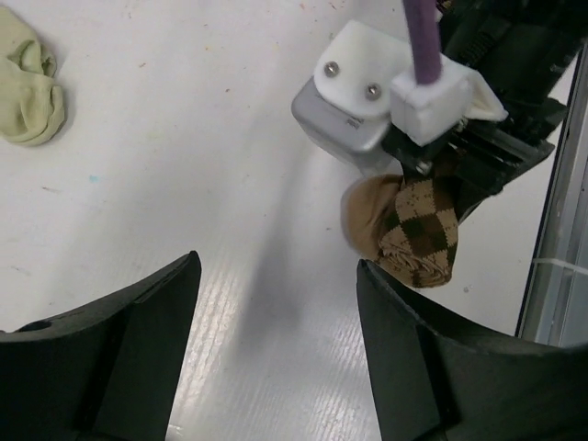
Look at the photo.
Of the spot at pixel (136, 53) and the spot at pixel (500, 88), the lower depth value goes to the spot at pixel (500, 88).
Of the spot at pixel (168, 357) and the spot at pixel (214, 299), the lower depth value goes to the spot at pixel (168, 357).
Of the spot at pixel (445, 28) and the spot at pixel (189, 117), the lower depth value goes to the spot at pixel (445, 28).
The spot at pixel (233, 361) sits ten inches from the camera.
